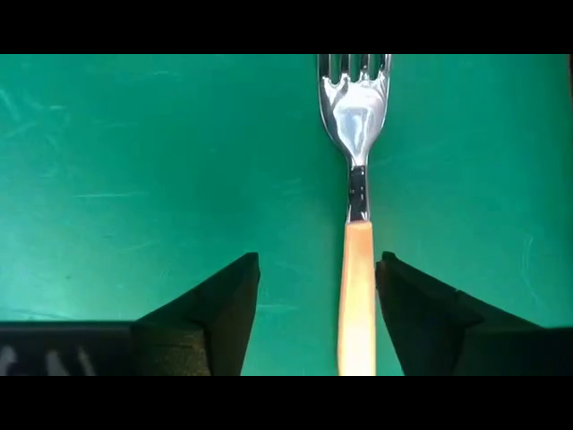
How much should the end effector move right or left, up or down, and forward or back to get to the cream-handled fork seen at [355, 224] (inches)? 0.6 to the right, 0.5 up, 0.3 forward
